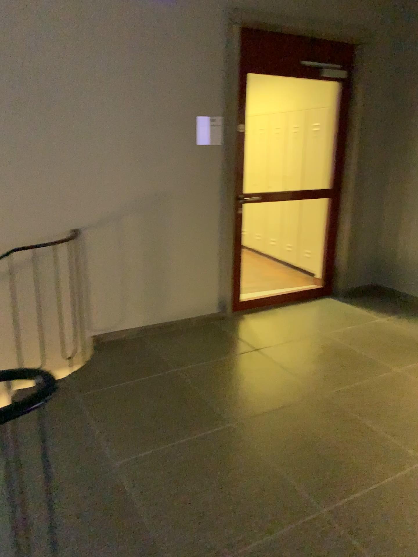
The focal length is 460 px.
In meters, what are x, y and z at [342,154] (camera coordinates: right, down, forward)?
(1.27, -1.12, 4.39)

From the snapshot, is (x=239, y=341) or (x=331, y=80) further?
(x=331, y=80)

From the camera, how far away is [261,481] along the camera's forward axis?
2.14 m

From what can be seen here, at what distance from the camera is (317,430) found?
2.51 m

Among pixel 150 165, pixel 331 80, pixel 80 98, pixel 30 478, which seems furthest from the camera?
pixel 331 80

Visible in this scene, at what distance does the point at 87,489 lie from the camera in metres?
2.07

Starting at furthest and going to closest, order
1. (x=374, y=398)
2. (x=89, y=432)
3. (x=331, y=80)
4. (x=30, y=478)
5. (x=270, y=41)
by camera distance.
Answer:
(x=331, y=80)
(x=270, y=41)
(x=374, y=398)
(x=89, y=432)
(x=30, y=478)

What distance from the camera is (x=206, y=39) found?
11.3ft

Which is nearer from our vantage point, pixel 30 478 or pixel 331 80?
pixel 30 478

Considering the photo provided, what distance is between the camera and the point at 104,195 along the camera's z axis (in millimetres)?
3369

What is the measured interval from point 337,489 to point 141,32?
3059 mm

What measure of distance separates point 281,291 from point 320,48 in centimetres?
225

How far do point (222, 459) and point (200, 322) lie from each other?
5.94 feet

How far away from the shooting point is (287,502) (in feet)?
6.59

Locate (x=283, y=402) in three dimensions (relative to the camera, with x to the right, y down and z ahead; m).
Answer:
(0.45, 0.79, 2.79)

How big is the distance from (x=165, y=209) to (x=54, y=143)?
0.95 meters

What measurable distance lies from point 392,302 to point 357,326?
847 millimetres

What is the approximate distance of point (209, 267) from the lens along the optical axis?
13.0 feet

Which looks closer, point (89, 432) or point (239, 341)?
point (89, 432)

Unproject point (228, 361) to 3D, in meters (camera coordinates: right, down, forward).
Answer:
(0.15, 0.64, 3.33)

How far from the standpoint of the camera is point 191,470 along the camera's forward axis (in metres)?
2.21

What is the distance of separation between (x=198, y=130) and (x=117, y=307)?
1517 mm

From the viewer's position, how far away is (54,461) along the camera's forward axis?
2248 mm
